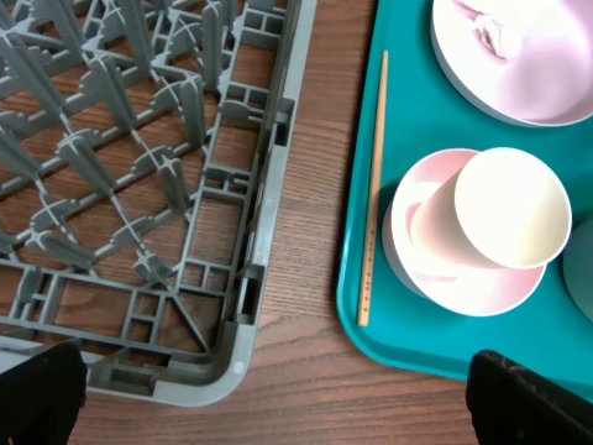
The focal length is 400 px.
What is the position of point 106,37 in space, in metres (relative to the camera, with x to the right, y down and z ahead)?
(-0.147, -0.143, 0.302)

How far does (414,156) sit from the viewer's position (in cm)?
34.5

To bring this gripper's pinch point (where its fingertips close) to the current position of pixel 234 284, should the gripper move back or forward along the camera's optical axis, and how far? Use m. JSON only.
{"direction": "forward", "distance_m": 0.183}

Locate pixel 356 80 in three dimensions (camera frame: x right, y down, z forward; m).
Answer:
(0.052, -0.124, 0.354)

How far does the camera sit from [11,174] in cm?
27.5

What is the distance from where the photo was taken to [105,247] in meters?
0.26

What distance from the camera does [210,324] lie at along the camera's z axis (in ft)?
0.90

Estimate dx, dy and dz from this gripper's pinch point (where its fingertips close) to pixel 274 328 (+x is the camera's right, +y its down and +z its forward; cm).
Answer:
(-1.1, 4.3, 19.6)

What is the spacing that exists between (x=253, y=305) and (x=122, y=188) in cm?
15.7

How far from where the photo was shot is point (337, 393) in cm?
29.0

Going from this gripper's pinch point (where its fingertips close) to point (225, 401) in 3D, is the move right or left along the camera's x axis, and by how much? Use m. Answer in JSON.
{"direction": "left", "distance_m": 0.044}

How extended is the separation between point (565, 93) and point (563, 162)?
0.221 feet

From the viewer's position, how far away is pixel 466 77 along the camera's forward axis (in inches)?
14.46

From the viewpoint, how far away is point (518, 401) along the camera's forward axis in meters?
0.08

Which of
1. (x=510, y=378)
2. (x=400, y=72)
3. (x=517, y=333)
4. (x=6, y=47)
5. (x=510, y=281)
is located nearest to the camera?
(x=510, y=378)

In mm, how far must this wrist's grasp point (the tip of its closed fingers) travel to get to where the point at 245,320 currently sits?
99

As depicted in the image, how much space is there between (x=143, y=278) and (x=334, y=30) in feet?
0.88

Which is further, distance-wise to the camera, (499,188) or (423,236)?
(423,236)

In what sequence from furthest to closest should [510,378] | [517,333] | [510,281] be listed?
[517,333]
[510,281]
[510,378]

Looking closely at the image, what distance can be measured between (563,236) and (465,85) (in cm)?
16.6

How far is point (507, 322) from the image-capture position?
0.33 metres

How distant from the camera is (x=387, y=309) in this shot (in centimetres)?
30.9

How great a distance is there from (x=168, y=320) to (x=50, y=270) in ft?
0.27

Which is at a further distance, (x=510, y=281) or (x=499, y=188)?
(x=510, y=281)

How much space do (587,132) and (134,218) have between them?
0.41 m

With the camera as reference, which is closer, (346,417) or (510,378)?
(510,378)

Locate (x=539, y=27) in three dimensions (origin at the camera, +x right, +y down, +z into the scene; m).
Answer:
(0.235, -0.189, 0.397)
